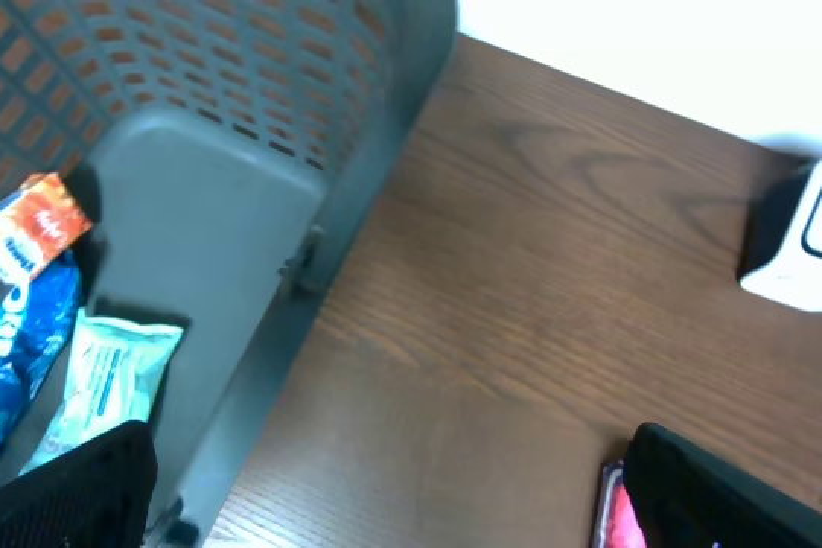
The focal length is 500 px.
Query: Where does the orange-and-white packet sit laterally compared with the fingertips?
Result: left 26.1 centimetres
Query: Is the basket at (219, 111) located on the left relative to the gripper in this image? Answer yes or no.
Result: yes
Query: Going 20 centimetres along the direction the fingers point: short of the basket still? Answer yes or no.
Result: yes
Query: Would the gripper still be short of the orange-and-white packet after advancing 10 centimetres in the direction it points? Answer yes or no.
Result: yes
